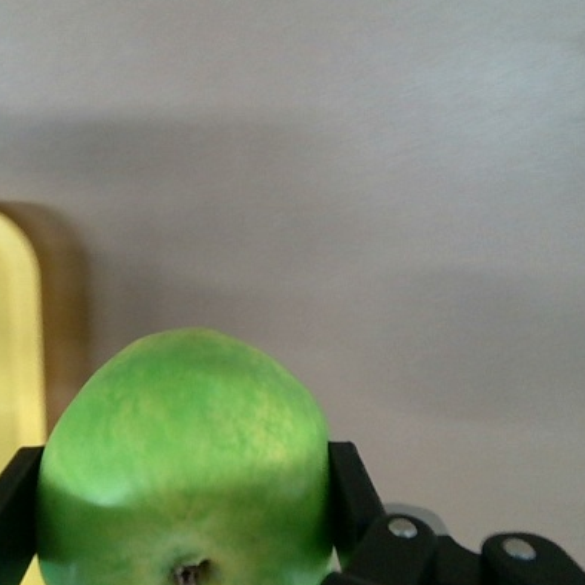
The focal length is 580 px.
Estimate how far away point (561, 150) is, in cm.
27.1
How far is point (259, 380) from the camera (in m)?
0.145
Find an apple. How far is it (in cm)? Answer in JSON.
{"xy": [183, 484], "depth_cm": 12.4}
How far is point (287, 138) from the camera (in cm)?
28.6
